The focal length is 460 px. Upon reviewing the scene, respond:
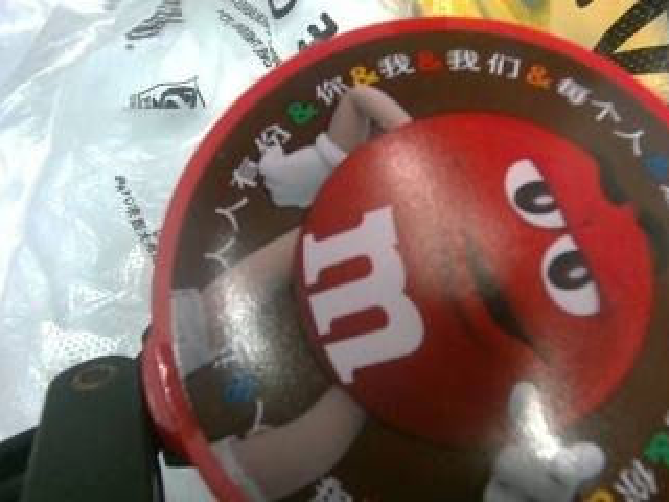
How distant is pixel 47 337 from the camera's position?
111 millimetres

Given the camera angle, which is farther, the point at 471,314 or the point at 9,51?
the point at 9,51

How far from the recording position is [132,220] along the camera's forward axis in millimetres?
123

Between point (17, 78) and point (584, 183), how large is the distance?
0.12m

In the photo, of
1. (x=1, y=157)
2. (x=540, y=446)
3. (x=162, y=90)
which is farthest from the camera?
(x=162, y=90)

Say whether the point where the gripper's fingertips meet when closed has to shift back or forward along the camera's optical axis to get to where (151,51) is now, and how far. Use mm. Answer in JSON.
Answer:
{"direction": "forward", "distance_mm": 30}

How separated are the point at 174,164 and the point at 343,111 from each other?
0.298ft

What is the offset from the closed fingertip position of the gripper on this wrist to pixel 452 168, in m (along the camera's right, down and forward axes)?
(-0.006, -0.015, -0.064)

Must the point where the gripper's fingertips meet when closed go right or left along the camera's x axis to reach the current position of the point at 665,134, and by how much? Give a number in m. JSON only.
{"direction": "right", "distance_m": 0.017}

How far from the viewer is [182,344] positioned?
4.5cm

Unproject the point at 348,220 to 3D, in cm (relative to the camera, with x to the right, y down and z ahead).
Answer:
(0.1, -0.3, 4.6)

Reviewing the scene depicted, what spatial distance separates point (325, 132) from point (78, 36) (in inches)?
4.08

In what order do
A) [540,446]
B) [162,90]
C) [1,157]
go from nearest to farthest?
[540,446], [1,157], [162,90]

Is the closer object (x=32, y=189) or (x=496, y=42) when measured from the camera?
(x=496, y=42)

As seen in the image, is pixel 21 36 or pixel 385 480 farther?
pixel 21 36

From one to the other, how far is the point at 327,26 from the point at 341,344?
11.8 centimetres

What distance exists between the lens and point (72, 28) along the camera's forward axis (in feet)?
0.40

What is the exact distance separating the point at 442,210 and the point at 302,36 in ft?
0.35

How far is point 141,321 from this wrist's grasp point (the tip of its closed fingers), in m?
0.07

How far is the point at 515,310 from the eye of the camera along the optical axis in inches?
1.69

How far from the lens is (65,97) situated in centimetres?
12.7

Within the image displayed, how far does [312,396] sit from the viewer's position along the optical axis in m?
0.04

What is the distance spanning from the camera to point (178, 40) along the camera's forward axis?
141mm

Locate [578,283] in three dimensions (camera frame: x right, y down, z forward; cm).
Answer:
(2.4, 0.3, 4.3)

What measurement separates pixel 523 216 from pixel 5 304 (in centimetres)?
11.3

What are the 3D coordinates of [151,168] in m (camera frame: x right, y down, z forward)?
(-0.049, -0.022, 0.127)

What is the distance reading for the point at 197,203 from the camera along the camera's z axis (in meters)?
0.05
